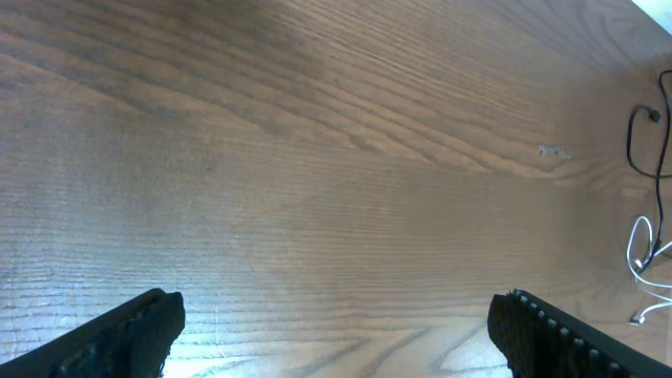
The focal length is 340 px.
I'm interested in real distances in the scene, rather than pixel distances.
distance the spot at (33, 181) to the spot at (245, 292) = 6.1 inches
spatial distance the spot at (130, 68) to the spot at (432, 298) = 13.6 inches
farther from lens, the spot at (33, 181) or the spot at (245, 292) = The spot at (245, 292)
